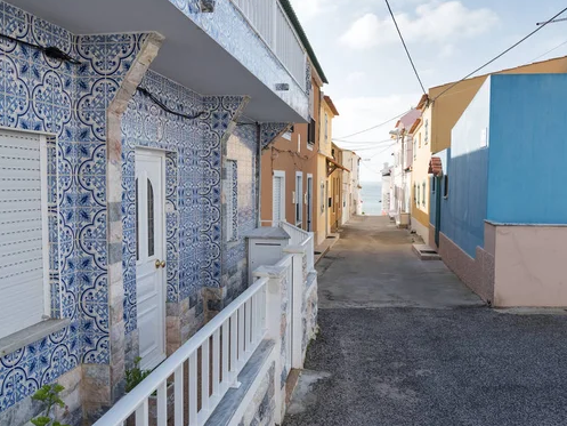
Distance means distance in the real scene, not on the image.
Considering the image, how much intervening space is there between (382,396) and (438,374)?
960 mm

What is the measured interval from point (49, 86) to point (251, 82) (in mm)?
2483

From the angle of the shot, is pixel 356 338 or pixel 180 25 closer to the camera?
pixel 180 25

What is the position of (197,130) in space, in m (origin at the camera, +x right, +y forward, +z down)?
(-1.13, 6.43, -1.09)

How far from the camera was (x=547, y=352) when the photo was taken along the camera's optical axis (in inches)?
244

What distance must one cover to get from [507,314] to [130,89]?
23.3 feet

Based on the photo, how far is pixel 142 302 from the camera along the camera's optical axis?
5.18 meters

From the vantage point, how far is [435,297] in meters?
9.63

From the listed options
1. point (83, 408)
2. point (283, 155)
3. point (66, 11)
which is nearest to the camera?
point (66, 11)

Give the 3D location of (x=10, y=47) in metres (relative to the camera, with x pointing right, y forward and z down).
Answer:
(-1.75, 3.17, -1.06)

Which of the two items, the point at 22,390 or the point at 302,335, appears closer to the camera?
the point at 22,390

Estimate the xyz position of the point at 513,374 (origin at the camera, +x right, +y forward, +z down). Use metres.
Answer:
(2.69, 5.53, 1.88)

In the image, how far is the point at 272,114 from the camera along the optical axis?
824cm

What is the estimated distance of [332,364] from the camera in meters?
5.96

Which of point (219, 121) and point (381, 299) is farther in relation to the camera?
point (381, 299)

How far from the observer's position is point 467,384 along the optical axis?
5.28 m

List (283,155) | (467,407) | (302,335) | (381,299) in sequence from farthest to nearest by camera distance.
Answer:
(283,155)
(381,299)
(302,335)
(467,407)

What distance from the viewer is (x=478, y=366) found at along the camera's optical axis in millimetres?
5807

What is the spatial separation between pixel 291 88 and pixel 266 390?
190 inches

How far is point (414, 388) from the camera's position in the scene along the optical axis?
205 inches

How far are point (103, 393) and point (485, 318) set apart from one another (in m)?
6.33

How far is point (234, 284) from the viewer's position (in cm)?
768

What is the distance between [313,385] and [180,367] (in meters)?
3.15
